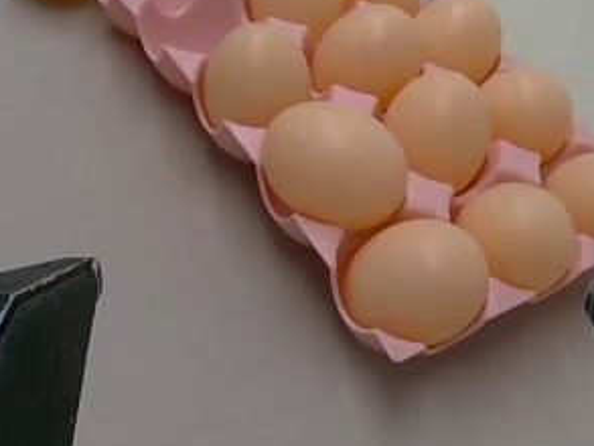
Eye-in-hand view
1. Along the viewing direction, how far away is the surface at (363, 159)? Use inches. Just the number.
10.0
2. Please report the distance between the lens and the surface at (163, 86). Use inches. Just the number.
13.3
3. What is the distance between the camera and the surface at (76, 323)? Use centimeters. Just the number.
9.1
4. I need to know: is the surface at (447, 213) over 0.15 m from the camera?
yes
